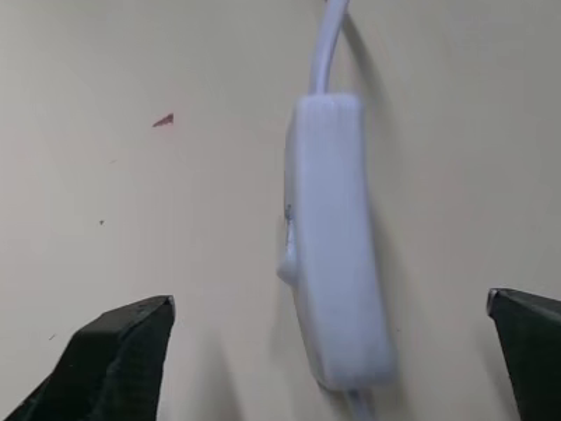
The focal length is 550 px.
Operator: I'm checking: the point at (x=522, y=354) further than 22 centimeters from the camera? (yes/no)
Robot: No.
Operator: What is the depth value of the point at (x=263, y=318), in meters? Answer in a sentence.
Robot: The camera sees the point at (x=263, y=318) at a depth of 0.132 meters.
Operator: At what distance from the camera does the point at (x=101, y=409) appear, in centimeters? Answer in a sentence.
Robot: The camera is separated from the point at (x=101, y=409) by 6.4 centimeters.
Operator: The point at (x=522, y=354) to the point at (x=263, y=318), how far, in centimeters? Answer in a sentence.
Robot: The point at (x=522, y=354) and the point at (x=263, y=318) sit about 6.2 centimeters from each other.
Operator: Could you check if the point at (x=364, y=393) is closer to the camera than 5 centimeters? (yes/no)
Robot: No.
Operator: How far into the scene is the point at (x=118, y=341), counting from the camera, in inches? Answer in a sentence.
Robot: In this image, the depth of the point at (x=118, y=341) is roughly 2.9 inches.
